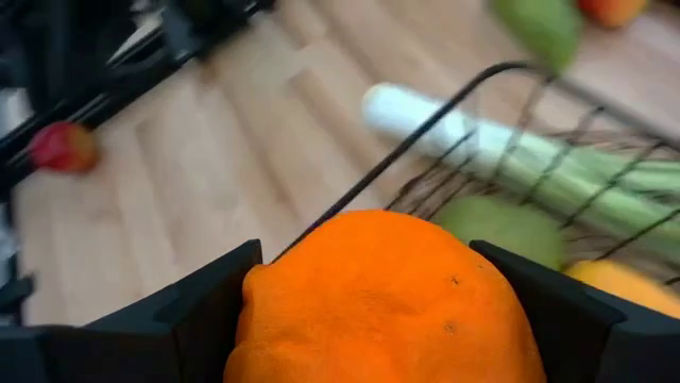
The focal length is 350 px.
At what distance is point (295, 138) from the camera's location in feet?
1.211

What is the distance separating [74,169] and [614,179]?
546 mm

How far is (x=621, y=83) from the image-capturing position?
296 mm

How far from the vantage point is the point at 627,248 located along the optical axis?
247mm

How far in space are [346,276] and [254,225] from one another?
287 millimetres

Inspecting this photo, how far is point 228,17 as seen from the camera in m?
0.438

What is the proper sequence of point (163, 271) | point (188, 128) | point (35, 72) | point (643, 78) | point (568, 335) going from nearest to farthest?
point (568, 335) → point (35, 72) → point (643, 78) → point (163, 271) → point (188, 128)

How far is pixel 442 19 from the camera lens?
0.372 meters

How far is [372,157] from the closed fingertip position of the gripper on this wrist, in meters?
0.234

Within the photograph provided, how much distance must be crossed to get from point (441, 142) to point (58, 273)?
444 mm

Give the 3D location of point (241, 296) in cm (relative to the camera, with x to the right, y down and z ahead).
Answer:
(-2.4, 2.5, 8.5)

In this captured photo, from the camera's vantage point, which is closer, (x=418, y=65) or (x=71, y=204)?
(x=418, y=65)

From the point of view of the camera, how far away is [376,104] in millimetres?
302

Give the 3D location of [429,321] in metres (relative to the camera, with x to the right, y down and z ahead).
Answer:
(0.018, 0.025, 0.067)

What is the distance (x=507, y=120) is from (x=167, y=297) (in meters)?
0.321

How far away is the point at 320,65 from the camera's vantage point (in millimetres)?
396

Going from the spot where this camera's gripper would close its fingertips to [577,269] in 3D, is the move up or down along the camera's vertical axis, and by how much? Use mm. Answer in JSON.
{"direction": "down", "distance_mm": 25}

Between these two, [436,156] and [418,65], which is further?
[418,65]

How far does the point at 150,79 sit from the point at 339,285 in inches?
19.26

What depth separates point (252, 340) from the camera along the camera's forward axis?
0.226 feet

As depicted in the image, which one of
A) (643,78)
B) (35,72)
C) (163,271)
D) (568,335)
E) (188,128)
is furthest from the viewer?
(188,128)

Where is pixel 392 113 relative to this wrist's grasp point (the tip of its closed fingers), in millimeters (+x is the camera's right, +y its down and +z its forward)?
(37, -88, 187)

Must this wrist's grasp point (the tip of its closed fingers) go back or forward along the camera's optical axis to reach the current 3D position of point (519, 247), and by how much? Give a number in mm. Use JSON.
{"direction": "forward", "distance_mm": 86}

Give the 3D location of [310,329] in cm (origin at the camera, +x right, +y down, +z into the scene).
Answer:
(-0.5, 2.7, 6.8)

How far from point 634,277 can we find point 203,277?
217mm

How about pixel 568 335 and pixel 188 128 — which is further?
pixel 188 128

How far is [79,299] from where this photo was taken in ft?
1.226
